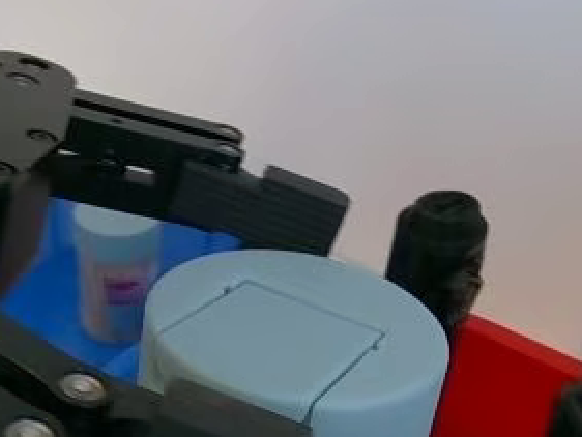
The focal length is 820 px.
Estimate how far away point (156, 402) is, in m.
0.100
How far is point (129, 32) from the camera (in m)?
0.625
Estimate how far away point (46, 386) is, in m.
0.091
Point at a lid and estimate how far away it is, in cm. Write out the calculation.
Position in the image: (297, 334)
Opposite edges: (143, 346), (431, 420)
Size in the image = √((431 - 143)² + (420 - 346)²) = 297 px
Real size ≈ 4.3 cm
Distance = focal length × real size / size in the image = 820 × 4.3 / 297 = 11.9 cm
